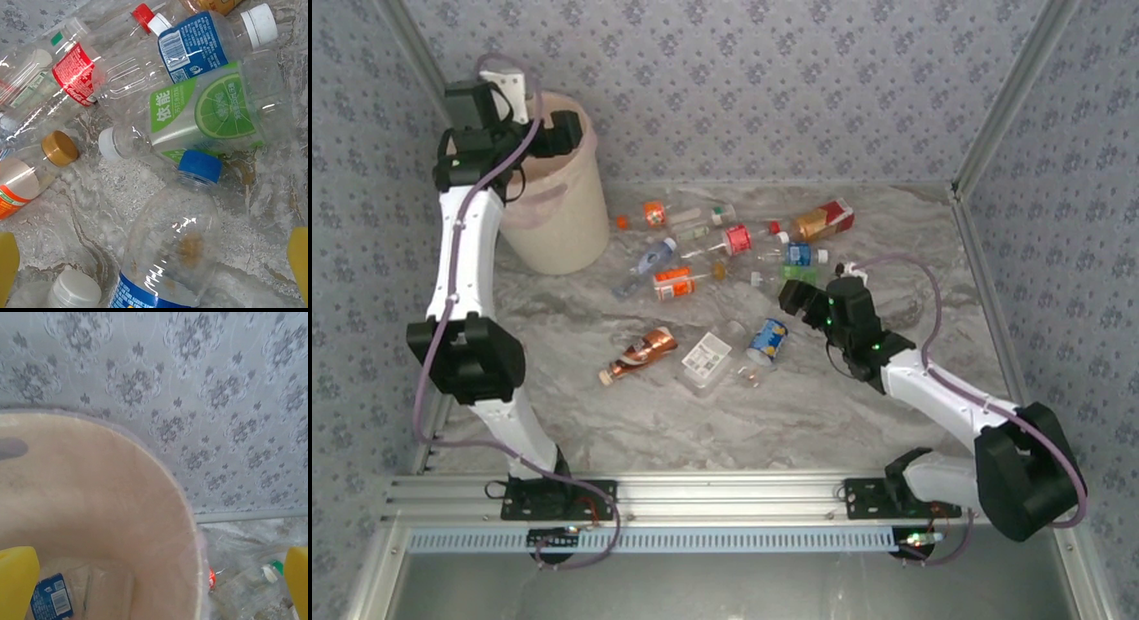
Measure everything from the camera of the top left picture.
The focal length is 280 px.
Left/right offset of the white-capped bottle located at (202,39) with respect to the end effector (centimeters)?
About 4.0 cm to the right.
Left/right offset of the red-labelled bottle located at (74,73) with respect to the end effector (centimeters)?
About 8.3 cm to the left.
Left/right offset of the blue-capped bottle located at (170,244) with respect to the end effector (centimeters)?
About 1.2 cm to the right.
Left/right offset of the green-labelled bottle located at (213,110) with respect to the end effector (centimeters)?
About 4.2 cm to the right.
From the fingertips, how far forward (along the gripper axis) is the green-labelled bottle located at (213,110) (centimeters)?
The green-labelled bottle located at (213,110) is 10.9 cm ahead.
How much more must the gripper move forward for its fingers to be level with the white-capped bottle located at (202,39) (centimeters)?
It's 15.3 cm.
